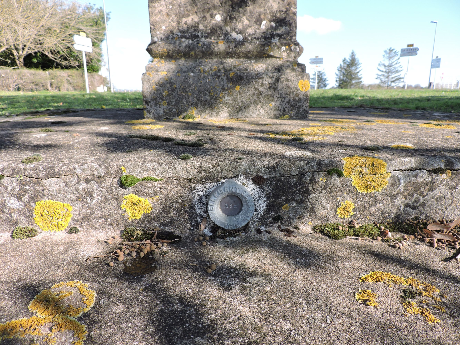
the green moss clump at column 135, row 180 size along longest axis	5.5 centimetres
the metal survey marker at column 230, row 205 grasp width	6.0 centimetres
the yellow lichen patch at column 366, row 173 measured width	6.8 centimetres
the green moss clump at column 135, row 180 depth (from camera)	44.7 centimetres
